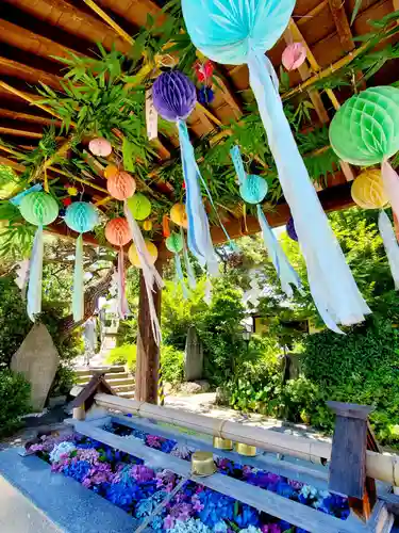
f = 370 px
Does the purple honeycomb ball @ (173, 96) sit beyond the 9 feet mark from the camera? Answer in JSON. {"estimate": false}
Does the blue streamer @ (305, 207) sit beyond the 2.3 feet mark from the camera? Answer in JSON. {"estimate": true}
Does the yellow honeycomb ball @ (369, 190) sit beyond the 4 feet mark from the camera? Answer in JSON. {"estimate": true}
Does the green honeycomb ball @ (39, 208) sit beyond the 20 feet mark from the camera? Answer in JSON. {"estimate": false}
Does point (67, 106) sit beyond the 2.8 feet mark from the camera? Answer in JSON. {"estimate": true}
